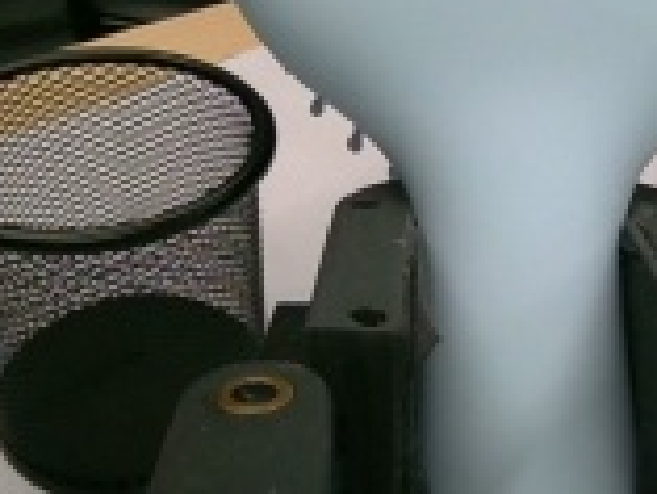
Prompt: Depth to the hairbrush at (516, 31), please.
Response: 95 mm

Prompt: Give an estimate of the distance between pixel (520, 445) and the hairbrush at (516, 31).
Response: 44 mm

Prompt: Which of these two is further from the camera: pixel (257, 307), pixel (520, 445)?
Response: Pixel (257, 307)

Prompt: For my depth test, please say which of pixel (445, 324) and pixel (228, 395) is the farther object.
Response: Pixel (445, 324)

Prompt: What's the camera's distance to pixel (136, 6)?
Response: 1025 mm

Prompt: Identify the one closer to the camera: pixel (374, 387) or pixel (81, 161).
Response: Pixel (374, 387)

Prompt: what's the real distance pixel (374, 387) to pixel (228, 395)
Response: 13 mm

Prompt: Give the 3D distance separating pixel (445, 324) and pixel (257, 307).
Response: 168 mm

